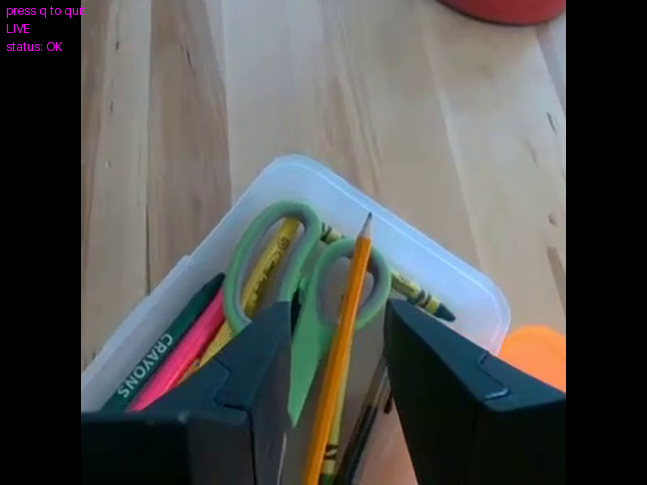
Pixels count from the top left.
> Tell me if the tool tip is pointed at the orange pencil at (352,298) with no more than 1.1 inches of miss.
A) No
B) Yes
A
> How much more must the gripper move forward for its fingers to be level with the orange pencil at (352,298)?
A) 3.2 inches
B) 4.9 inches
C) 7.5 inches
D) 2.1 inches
A
